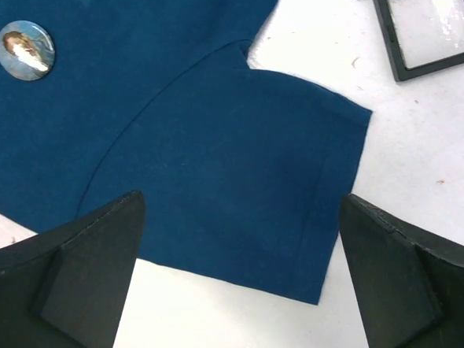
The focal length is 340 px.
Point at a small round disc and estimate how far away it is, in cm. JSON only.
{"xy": [23, 44], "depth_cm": 24.9}
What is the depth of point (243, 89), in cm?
24.0
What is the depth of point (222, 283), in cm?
26.5
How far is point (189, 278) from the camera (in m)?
0.27
